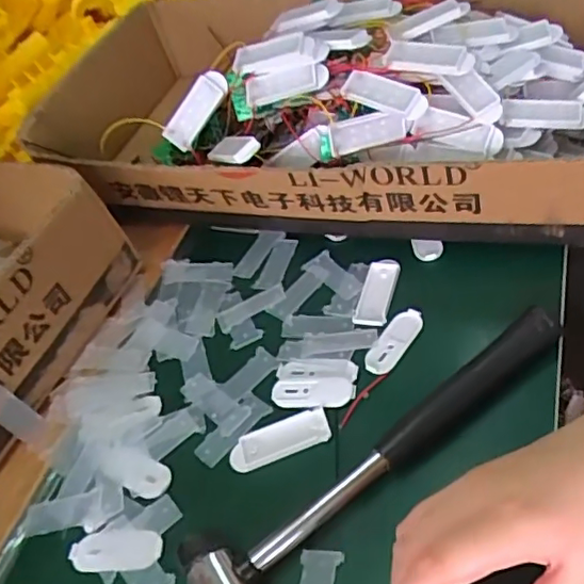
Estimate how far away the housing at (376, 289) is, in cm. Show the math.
Opposite edges: (386, 259), (367, 326)
Real size ~ 4.5 cm
Apparent size = sqrt((386 - 367)**2 + (326 - 259)**2) = 70 px
Focal length ~ 620 px
Depth = focal length * real size / apparent size = 620 * 4.5 / 70 = 39.9 cm
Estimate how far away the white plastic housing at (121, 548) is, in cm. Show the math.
Opposite edges: (69, 553), (162, 548)
Real size ~ 4.9 cm
Apparent size = sqrt((162 - 69)**2 + (553 - 548)**2) = 93 px
Depth = focal length * real size / apparent size = 620 * 4.9 / 93 = 32.7 cm
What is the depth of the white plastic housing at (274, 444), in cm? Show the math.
Opposite edges: (229, 460), (328, 421)
Real size ~ 6.1 cm
Apparent size = sqrt((328 - 229)**2 + (460 - 421)**2) = 106 px
Depth = focal length * real size / apparent size = 620 * 6.1 / 106 = 35.7 cm
